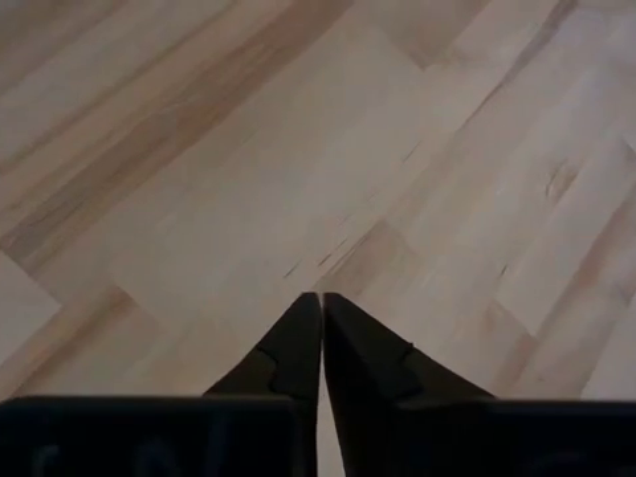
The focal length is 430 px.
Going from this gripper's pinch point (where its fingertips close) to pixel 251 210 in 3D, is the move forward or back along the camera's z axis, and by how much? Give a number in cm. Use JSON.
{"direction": "forward", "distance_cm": 13.9}

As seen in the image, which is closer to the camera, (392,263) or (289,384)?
(289,384)

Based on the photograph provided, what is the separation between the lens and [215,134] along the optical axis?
249 millimetres

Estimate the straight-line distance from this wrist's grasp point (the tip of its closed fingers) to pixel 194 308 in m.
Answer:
0.14

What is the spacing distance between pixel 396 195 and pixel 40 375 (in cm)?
22.6

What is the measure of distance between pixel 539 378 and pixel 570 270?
82 mm

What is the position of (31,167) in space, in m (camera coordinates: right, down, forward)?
(-0.149, -0.037, 0.210)

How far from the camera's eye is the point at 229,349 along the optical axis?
0.23 m

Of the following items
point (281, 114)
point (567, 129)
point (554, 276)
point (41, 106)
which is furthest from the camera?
point (567, 129)

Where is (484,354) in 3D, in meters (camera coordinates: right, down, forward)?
(0.107, 0.075, 0.286)

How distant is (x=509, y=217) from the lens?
0.31 m

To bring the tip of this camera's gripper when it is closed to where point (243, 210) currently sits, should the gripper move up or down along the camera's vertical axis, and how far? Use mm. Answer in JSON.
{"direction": "up", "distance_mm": 37}

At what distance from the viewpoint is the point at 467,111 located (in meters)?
0.32

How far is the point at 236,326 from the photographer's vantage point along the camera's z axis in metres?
0.23

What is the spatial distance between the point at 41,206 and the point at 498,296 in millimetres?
283

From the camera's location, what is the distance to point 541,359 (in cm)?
30.0

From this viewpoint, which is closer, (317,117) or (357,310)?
(357,310)

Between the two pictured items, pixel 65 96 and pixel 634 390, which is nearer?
pixel 65 96

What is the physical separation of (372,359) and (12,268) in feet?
0.68

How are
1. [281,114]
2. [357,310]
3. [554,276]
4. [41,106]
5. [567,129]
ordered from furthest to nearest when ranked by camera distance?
[567,129], [554,276], [281,114], [41,106], [357,310]

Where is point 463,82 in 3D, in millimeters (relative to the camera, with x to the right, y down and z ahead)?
(105, -113, 321)

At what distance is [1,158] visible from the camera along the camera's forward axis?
20.6 cm

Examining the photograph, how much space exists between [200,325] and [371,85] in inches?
7.54

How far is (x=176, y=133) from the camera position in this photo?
24.1 centimetres

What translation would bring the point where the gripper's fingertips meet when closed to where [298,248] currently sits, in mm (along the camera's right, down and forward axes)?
(-13, -14, 144)

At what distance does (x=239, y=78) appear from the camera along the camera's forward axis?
0.26 metres

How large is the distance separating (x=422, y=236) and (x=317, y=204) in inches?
2.91
